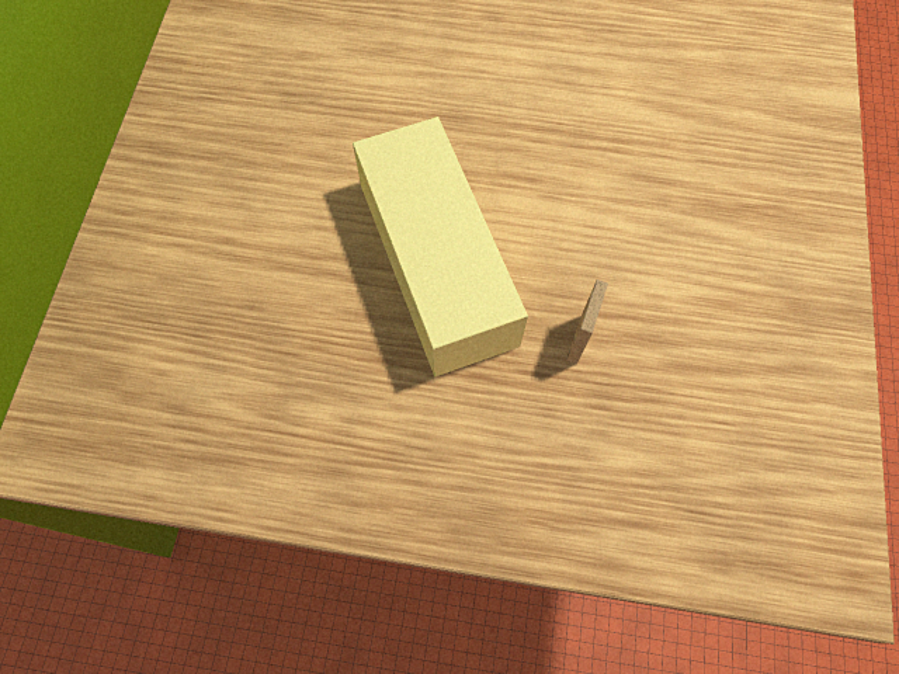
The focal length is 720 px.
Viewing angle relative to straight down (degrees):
22°
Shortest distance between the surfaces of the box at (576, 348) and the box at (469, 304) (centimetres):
5.0 centimetres
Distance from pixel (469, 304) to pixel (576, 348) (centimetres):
11.9 centimetres
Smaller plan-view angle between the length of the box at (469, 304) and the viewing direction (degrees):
21°
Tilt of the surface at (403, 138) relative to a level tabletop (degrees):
0°
